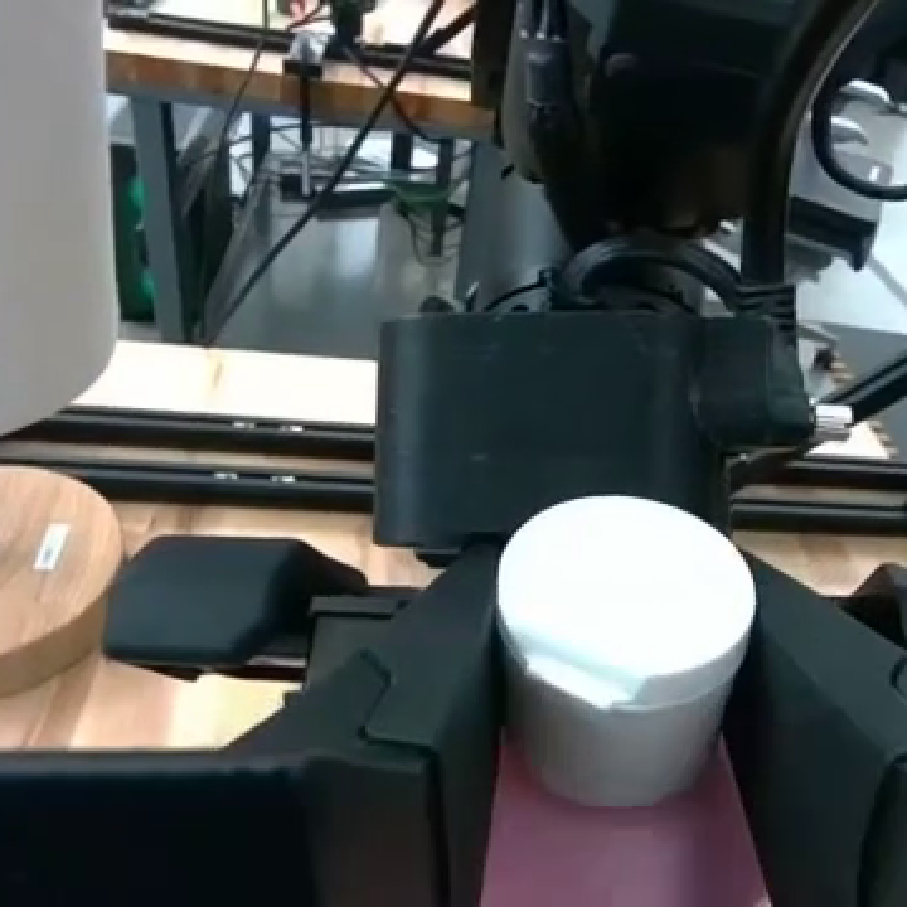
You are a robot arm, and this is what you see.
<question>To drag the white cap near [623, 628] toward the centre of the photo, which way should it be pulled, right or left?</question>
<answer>left</answer>
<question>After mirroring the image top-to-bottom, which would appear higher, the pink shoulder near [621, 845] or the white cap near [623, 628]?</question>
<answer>the pink shoulder</answer>
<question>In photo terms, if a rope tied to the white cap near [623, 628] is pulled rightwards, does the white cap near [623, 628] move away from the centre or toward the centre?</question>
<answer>away from the centre</answer>
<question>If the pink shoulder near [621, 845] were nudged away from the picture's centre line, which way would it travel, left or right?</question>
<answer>right</answer>
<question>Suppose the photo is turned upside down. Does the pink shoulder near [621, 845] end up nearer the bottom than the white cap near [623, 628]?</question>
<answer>no</answer>
